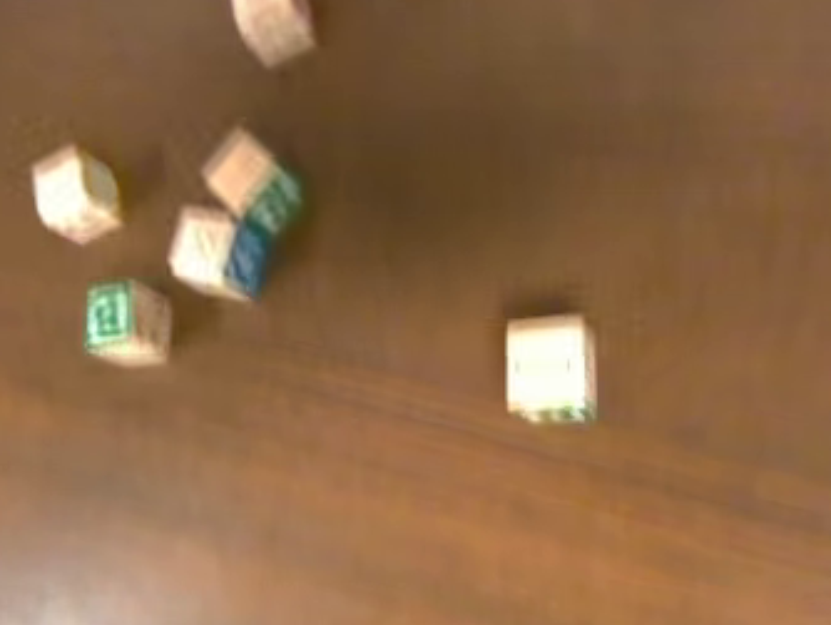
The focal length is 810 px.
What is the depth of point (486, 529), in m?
0.34
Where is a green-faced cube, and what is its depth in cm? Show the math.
Position in the image: (546, 342)
Edges: (508, 368), (593, 368)
Apparent size = 593 - 508 = 85 px
Actual size ≈ 3.2 cm
Distance from the camera = focal length · actual size / apparent size = 810 · 3.2 / 85 = 30.5 cm
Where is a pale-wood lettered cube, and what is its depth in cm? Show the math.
Position in the image: (75, 185)
Edges: (39, 213), (112, 177)
Apparent size = √((112 - 39)² + (213 - 177)²) = 81 px
Actual size ≈ 4.3 cm
Distance from the camera = focal length · actual size / apparent size = 810 · 4.3 / 81 = 43.0 cm
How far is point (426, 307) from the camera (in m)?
0.36
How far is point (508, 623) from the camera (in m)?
0.32
